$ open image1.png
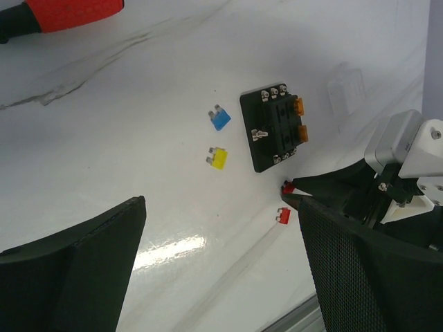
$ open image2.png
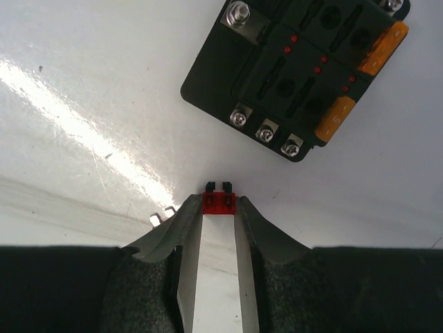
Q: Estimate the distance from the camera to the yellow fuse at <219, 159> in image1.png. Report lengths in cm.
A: 26.3 centimeters
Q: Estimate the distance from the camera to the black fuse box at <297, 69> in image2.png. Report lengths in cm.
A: 10.9 centimeters
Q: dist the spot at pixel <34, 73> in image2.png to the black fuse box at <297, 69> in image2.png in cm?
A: 11.9 centimeters
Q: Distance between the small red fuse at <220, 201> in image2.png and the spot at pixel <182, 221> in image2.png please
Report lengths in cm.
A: 4.7 centimeters
